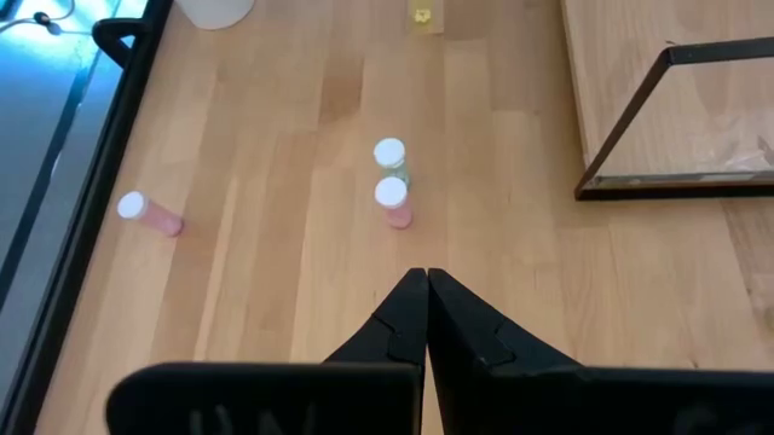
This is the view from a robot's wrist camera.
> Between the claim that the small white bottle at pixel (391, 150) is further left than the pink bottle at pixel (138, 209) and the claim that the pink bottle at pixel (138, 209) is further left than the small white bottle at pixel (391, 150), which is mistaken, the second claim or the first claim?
the first claim
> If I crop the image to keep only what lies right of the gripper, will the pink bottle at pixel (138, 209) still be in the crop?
no
